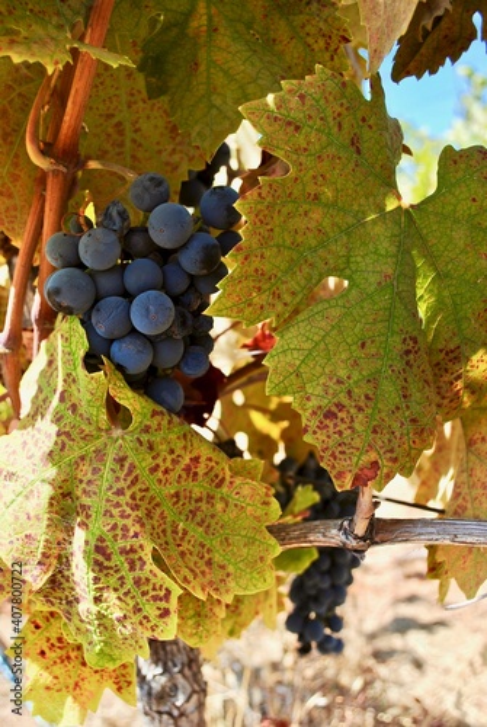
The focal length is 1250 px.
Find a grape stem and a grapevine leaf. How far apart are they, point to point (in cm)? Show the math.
Grape stem: pixel (109, 167), depth ≈ 38.7 cm
Grapevine leaf: pixel (346, 243), depth ≈ 35.6 cm
Offset across the image ≈ 7.6 cm
Depth offset = 38.7 - 35.6 = 3.1 cm
Distance = √(offset across the image² + depth offset²) = √(7.6² + 3.1²) = 8.2 cm
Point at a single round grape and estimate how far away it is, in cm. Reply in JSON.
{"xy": [70, 291], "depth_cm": 36.3}
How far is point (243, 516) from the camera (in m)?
0.378
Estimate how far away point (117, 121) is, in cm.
43.2
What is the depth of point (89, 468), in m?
0.367
